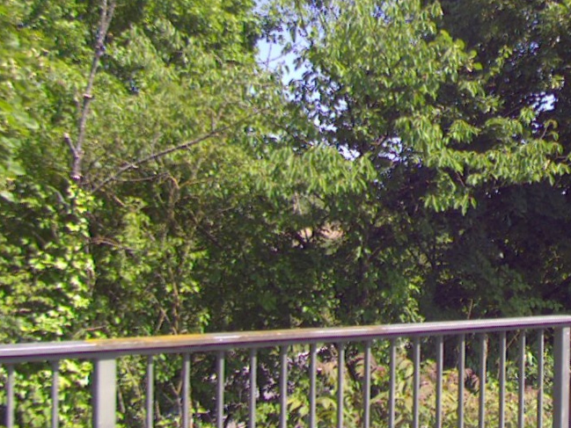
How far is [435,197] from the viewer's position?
8.10 metres

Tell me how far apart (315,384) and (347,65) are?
3148 mm

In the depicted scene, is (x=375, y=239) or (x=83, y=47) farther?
(x=83, y=47)

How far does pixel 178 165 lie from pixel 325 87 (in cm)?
160

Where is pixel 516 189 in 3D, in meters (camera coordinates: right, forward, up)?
(2.53, 9.34, 0.27)

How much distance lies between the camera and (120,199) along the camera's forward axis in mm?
7828

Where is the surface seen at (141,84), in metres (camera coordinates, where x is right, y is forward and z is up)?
(-1.44, 9.43, 1.28)

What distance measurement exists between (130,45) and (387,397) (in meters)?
4.14

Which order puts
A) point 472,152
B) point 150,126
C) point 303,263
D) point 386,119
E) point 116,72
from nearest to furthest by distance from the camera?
point 150,126
point 472,152
point 386,119
point 303,263
point 116,72

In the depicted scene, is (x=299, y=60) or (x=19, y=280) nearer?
(x=19, y=280)

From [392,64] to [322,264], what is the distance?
232 centimetres

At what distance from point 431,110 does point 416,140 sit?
0.31 m

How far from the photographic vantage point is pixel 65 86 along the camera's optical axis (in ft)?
30.0

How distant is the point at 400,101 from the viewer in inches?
307

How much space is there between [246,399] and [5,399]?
16.5 ft

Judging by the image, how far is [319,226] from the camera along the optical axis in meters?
9.93

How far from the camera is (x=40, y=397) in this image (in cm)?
621

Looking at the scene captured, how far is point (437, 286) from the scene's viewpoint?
437 inches

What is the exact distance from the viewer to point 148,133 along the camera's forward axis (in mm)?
6774

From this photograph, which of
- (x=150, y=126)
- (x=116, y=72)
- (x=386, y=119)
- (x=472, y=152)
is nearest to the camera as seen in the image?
(x=150, y=126)

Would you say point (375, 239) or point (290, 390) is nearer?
point (290, 390)

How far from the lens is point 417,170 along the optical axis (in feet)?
28.7

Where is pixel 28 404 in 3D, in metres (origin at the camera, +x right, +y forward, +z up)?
(-1.70, 6.18, -1.24)
